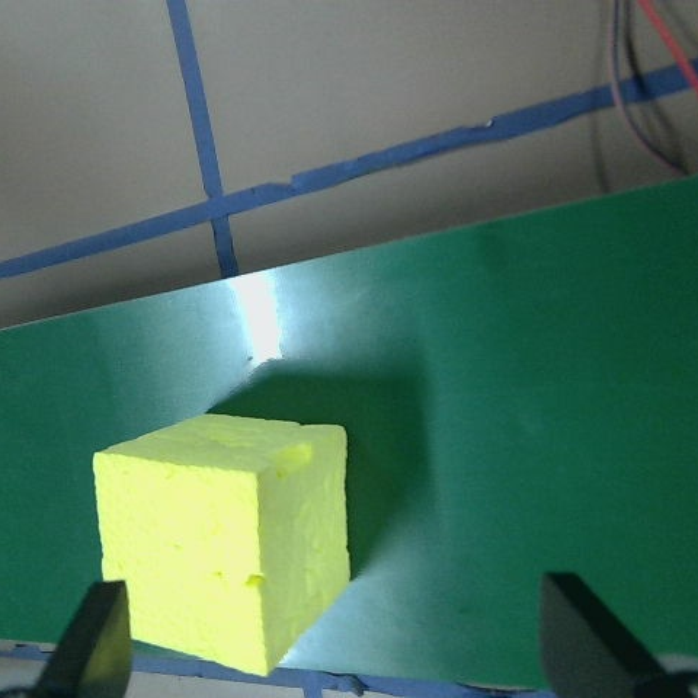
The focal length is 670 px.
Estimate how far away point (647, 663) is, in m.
0.109
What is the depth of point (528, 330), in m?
0.203
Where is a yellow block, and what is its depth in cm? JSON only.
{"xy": [226, 537], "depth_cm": 19.8}
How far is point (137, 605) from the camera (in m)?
0.217
